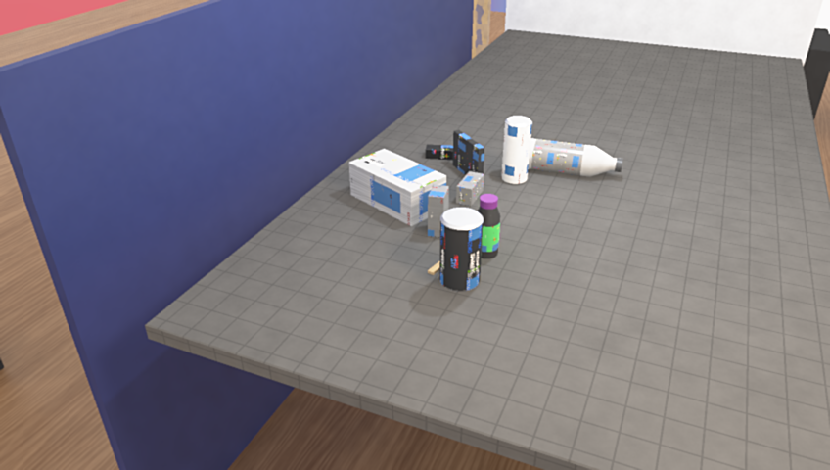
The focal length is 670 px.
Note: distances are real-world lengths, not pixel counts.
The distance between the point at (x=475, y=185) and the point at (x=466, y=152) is 12 cm.
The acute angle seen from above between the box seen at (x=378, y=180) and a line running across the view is 46°.
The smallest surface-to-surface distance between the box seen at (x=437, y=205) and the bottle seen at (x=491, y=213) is 7 cm.
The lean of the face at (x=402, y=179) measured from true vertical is 90°.
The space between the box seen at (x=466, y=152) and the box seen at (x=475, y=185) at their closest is 2 cm.
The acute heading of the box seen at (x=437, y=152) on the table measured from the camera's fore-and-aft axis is 81°.
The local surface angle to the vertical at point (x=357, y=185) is 0°.
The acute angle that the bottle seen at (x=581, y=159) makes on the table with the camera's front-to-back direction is 71°.
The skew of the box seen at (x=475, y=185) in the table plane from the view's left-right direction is 66°.
